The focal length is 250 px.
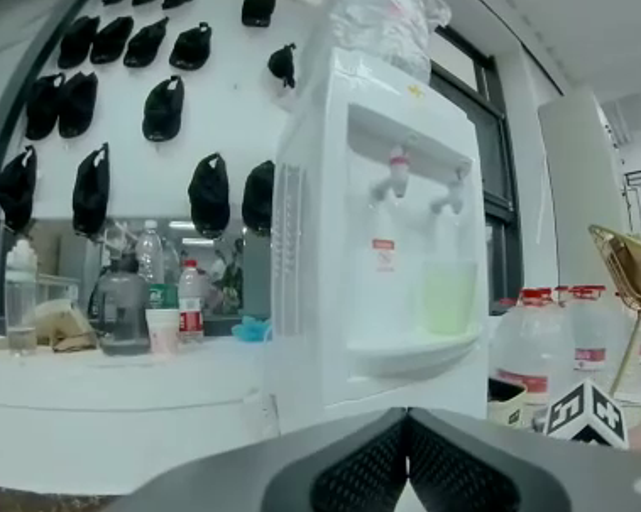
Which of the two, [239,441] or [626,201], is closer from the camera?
[239,441]

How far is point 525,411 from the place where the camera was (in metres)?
0.499

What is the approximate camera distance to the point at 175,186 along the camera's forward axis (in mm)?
840

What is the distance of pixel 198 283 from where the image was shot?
70.8 centimetres

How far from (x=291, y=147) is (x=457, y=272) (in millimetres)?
313

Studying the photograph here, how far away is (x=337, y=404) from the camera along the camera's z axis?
0.789ft

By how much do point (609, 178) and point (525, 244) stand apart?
0.671 meters

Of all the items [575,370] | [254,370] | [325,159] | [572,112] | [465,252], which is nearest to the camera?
[325,159]

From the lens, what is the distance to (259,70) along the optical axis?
0.969 meters

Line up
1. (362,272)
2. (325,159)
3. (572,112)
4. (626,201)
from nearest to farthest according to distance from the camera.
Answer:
(325,159), (362,272), (626,201), (572,112)

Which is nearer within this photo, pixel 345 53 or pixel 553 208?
pixel 345 53

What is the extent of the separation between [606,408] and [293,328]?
14.68 inches

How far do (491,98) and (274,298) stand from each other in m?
2.283

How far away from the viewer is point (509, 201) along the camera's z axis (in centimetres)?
138.9

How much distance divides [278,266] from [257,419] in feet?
1.082

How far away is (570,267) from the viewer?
0.995 m

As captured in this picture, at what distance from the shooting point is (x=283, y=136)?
486mm

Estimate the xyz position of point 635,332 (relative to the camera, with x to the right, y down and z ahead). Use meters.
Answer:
(0.934, 0.215, 0.368)

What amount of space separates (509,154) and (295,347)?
1954 mm

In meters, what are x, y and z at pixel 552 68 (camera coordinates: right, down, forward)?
(2.102, -2.038, 1.578)

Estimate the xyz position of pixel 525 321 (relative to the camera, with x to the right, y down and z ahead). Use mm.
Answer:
(605, 195, 582)

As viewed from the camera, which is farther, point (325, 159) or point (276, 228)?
point (276, 228)

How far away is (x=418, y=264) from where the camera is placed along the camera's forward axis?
334 millimetres
